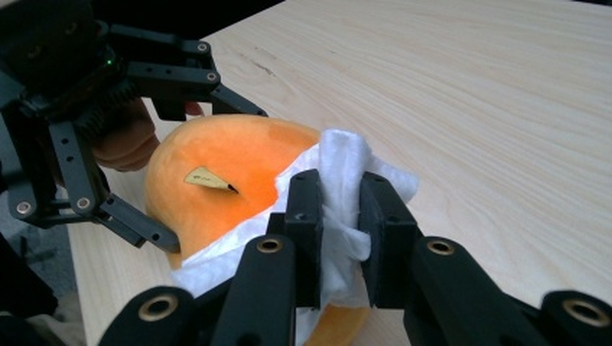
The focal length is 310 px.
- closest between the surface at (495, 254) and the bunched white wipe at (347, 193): bunched white wipe at (347, 193)
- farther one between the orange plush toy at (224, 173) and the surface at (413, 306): orange plush toy at (224, 173)
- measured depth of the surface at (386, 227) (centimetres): 7.3
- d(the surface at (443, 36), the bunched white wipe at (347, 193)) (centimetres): 36.7
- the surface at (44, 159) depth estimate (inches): 6.2
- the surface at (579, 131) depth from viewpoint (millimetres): 246
